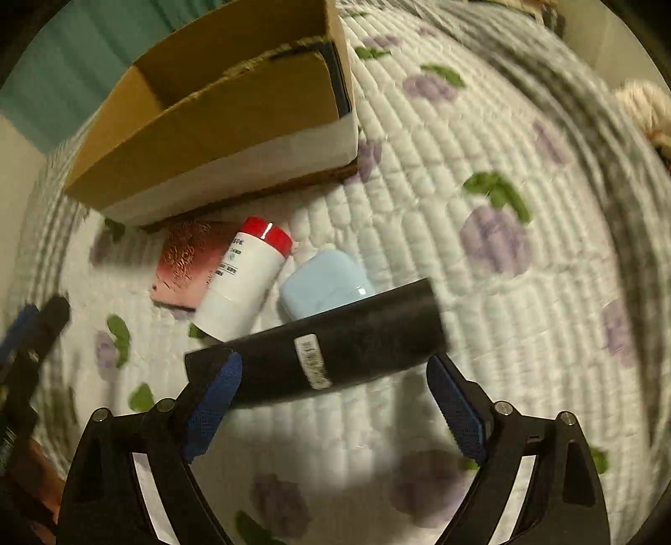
Operator: Which object, pixel 370,173 or pixel 344,114, has more distance to the camera?
Robot: I think pixel 370,173.
Operator: What's the distance to pixel 146,337 from the camera position?
Robot: The camera is 6 inches from pixel 146,337.
Operator: Let me know the depth of the black tube at pixel 318,335.
Robot: 5 inches or so.
Operator: Give me the depth of pixel 276,211.
Robot: The depth is 7 inches.
Operator: Give me the depth of pixel 381,447.
Robot: Roughly 4 inches.
Operator: Would you say pixel 467,210 sits under 10 inches away from the camera? True or false?
Robot: True.
